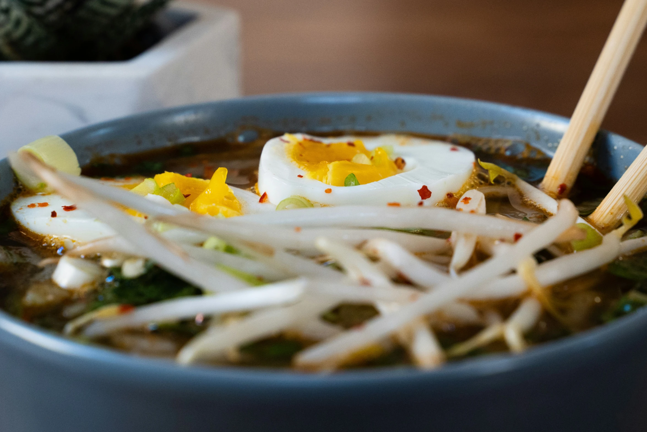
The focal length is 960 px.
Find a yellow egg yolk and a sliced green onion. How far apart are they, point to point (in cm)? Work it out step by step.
Yellow egg yolk: pixel (340, 161), depth ~ 21.8 cm
Sliced green onion: pixel (50, 157), depth ~ 21.2 cm
Difference in the image plane ~ 6.5 cm
Depth difference = 21.8 - 21.2 = 0.6 cm
Distance = sqrt(difference in the image plane**2 + depth difference**2) = sqrt(6.5**2 + 0.6**2) = 6.5 cm
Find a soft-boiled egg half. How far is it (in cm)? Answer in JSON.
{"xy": [90, 228], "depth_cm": 20.3}
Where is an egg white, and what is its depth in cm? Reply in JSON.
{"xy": [382, 192], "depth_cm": 21.3}
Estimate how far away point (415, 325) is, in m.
0.157
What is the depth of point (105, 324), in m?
0.162
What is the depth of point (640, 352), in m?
0.153
